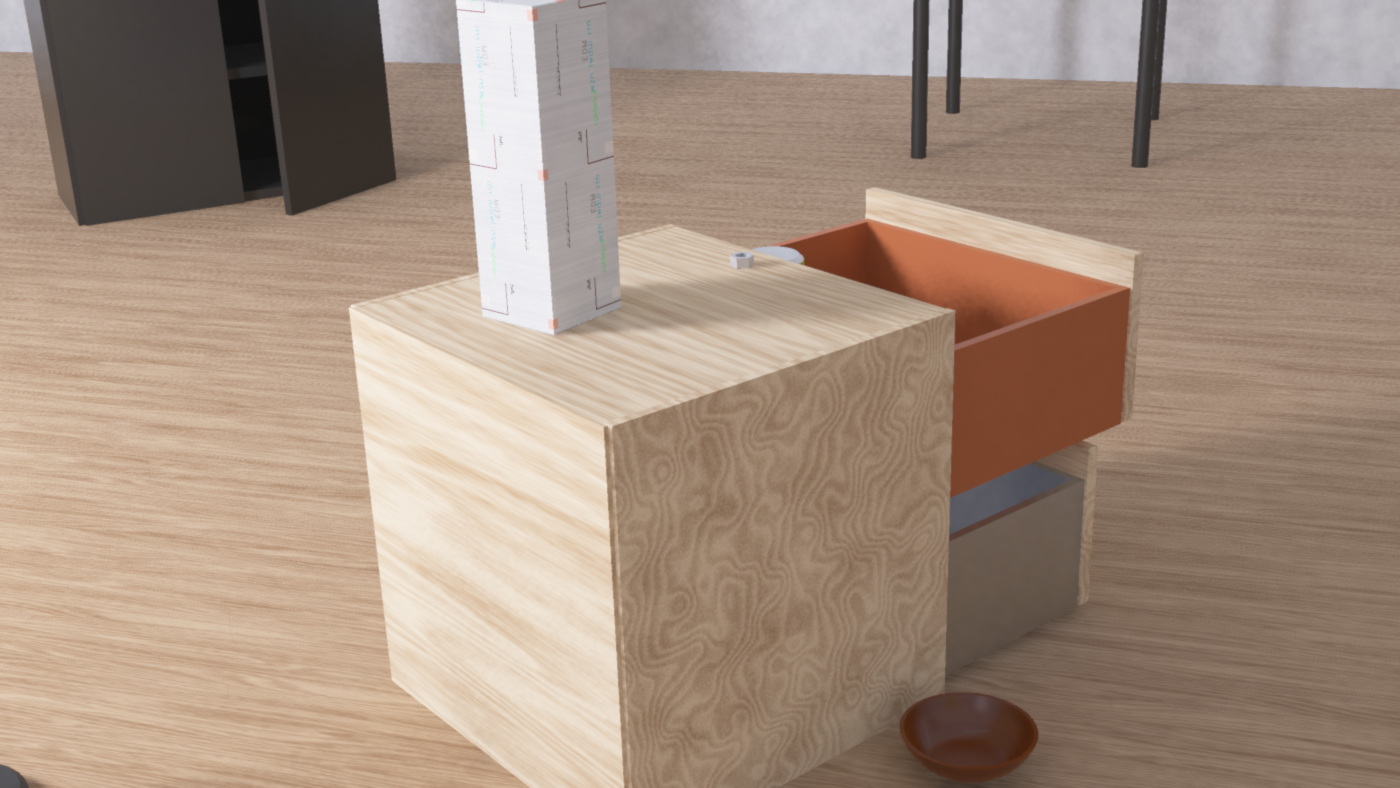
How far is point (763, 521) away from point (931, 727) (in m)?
0.243

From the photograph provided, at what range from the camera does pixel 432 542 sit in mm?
1196

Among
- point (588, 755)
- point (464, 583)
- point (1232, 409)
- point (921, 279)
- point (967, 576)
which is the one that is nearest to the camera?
point (588, 755)

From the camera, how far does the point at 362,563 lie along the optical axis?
151.0 cm

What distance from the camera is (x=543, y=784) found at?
3.801 feet

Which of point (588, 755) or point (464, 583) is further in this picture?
point (464, 583)

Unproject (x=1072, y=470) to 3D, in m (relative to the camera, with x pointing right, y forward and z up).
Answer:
(0.306, 1.345, -0.063)

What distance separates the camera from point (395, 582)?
4.147ft

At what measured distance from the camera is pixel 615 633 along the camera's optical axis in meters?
1.028

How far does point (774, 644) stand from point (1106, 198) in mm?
1673

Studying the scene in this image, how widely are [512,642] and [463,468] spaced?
0.414 feet

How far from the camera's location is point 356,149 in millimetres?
2758

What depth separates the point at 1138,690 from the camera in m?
1.270

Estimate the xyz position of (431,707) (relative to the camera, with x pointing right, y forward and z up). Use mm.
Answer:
(-209, 1273, -244)

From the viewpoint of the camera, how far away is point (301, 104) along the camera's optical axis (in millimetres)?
2632

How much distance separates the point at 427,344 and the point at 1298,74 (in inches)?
107.35

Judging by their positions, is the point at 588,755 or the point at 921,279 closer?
the point at 588,755
